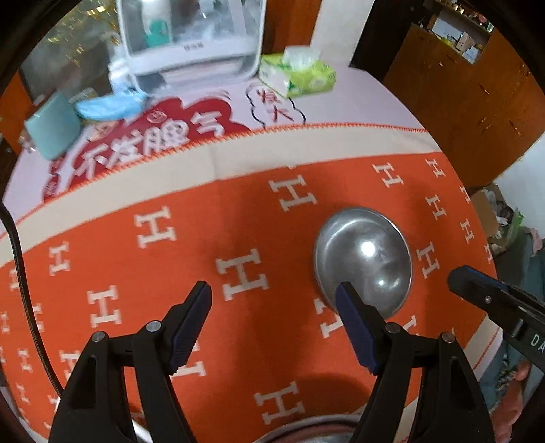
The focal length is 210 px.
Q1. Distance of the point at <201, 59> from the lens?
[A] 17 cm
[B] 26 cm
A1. [B]

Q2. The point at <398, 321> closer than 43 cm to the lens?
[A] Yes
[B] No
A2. [A]

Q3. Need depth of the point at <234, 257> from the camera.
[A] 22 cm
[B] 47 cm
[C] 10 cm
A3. [A]

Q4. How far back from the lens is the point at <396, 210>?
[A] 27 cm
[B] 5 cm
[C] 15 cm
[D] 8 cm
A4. [A]

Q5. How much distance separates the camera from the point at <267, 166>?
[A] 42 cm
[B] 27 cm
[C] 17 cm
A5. [B]

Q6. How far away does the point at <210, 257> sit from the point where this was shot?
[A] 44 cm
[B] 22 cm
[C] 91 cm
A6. [B]

